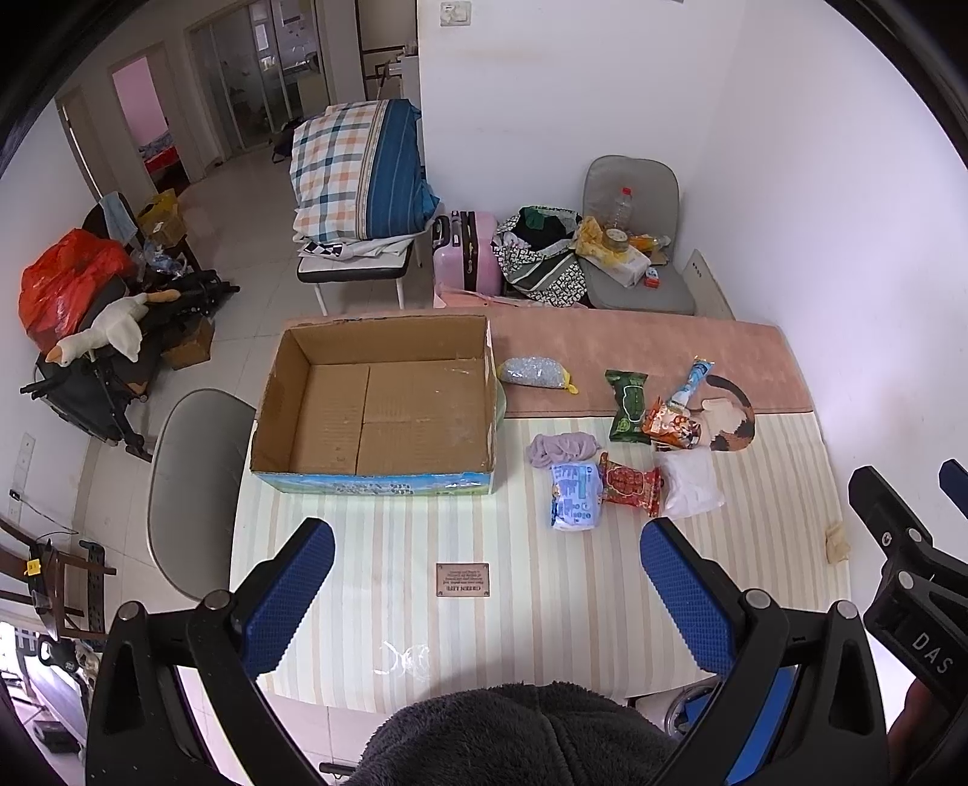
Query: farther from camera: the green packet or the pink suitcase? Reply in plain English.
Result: My answer is the pink suitcase.
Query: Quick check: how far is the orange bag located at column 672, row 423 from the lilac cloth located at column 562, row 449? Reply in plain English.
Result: Around 21.4 centimeters.
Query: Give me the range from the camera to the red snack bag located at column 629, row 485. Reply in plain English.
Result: The red snack bag located at column 629, row 485 sits about 57.3 centimeters away.
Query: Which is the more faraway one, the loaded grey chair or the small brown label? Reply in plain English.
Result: I think the loaded grey chair.
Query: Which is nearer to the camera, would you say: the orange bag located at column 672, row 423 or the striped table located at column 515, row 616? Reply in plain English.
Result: It looks like the striped table is nearer.
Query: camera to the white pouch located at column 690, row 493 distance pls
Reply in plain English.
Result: It's about 53.9 centimeters away.
